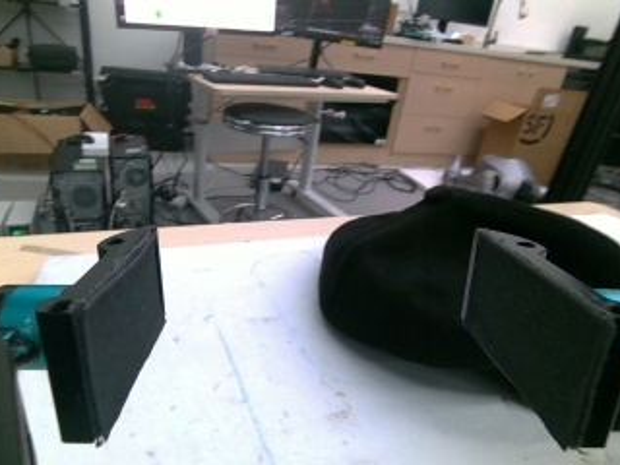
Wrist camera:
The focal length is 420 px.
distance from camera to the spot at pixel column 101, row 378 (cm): 6.7
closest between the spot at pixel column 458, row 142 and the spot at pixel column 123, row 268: spot at pixel column 123, row 268
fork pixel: fork not found
